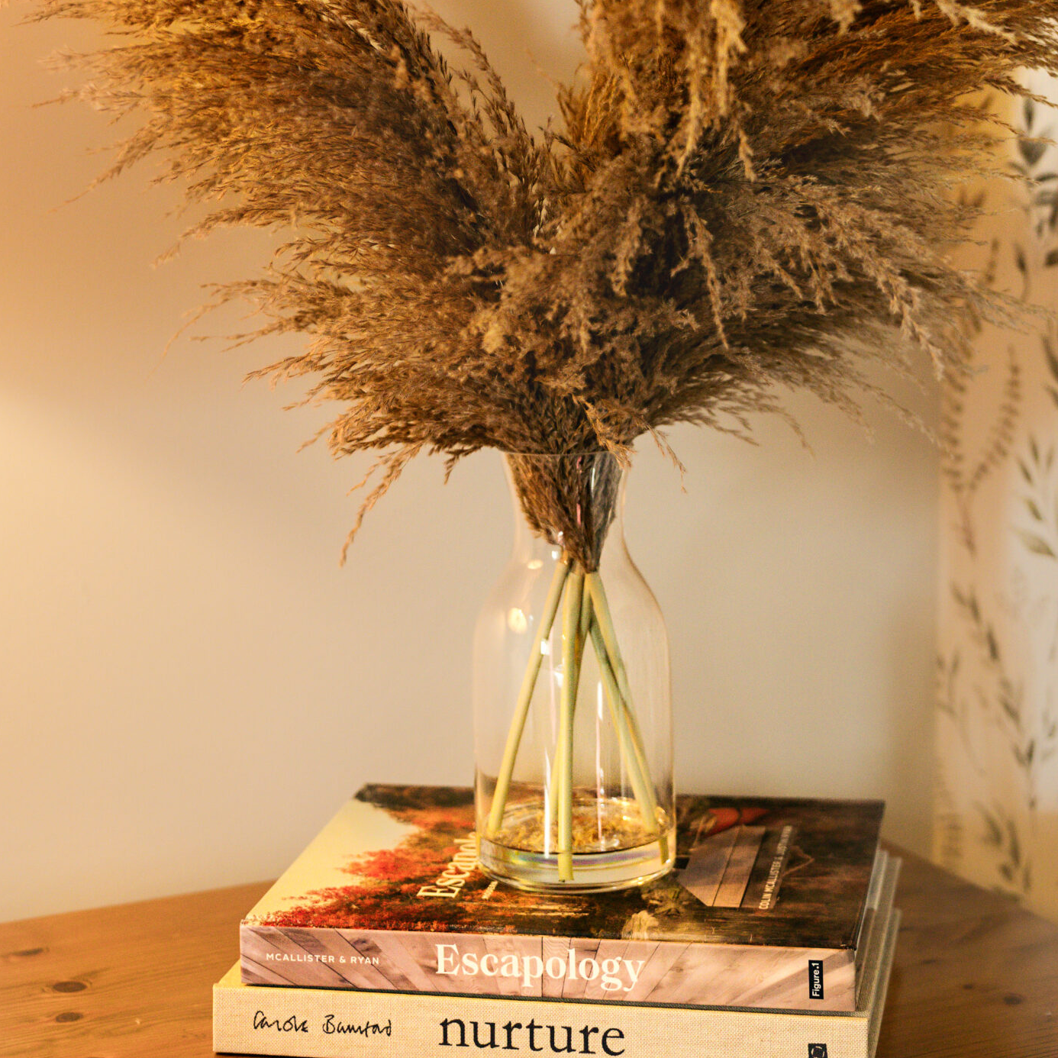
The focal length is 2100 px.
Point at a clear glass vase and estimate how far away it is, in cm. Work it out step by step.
Pixel: (572, 691)
Endpoints: (564, 457), (580, 887)
Span in the image = √((580 − 564)² + (887 − 457)²) = 430 px
Actual span ≈ 17.3 cm
Distance from the camera = focal length × actual span ÷ span in the image = 2100 × 17.3 ÷ 430 = 84.5 cm
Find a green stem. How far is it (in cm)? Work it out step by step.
Pixel: (566, 725)
Endpoints: (562, 877), (574, 569)
Span in the image = √((574 − 562)² + (877 − 569)²) = 308 px
Actual span ≈ 12.3 cm
Distance from the camera = focal length × actual span ÷ span in the image = 2100 × 12.3 ÷ 308 = 83.9 cm
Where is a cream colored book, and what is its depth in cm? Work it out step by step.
Pixel: (564, 1028)
Endpoints: (212, 1022), (875, 1033)
Span in the image = √((875 − 212)² + (1033 − 1022)²) = 663 px
Actual span ≈ 24.3 cm
Distance from the camera = focal length × actual span ÷ span in the image = 2100 × 24.3 ÷ 663 = 77.0 cm
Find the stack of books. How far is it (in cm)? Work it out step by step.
Pixel: (578, 957)
Endpoints: (243, 952), (888, 946)
Span in the image = √((888 − 243)² + (952 − 946)²) = 645 px
Actual span ≈ 24.0 cm
Distance from the camera = focal length × actual span ÷ span in the image = 2100 × 24.0 ÷ 645 = 78.1 cm
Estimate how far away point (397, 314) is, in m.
0.79
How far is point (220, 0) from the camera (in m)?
0.79
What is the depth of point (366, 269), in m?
0.81
